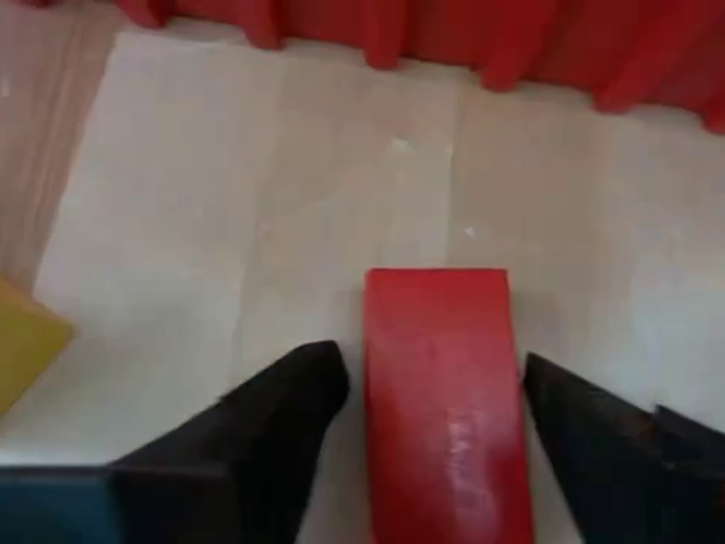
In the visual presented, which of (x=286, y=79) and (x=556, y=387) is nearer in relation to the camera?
(x=556, y=387)

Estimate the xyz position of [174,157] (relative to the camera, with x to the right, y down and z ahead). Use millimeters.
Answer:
(-42, -25, 110)

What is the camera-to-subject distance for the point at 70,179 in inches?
4.22

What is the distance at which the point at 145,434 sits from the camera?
3.67 inches

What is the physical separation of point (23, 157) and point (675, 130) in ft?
0.500

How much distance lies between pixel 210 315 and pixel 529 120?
0.086 m

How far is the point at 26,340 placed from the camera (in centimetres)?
9.1

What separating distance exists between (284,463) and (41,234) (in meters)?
0.072

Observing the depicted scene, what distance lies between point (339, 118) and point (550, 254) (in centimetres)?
5.7

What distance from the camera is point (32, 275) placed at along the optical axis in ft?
0.332

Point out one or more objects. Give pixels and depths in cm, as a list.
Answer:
- red block [443, 396]: 8.3 cm

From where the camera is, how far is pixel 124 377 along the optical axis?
9.6cm

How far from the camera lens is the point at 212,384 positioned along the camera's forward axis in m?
0.096

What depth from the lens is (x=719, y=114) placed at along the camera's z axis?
11.6cm

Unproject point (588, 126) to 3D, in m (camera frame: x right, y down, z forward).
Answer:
(0.055, -0.036, 0.117)

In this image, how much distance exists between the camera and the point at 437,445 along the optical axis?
0.081 meters

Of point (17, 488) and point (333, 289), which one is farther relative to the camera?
point (333, 289)

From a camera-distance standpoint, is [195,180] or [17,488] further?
[195,180]
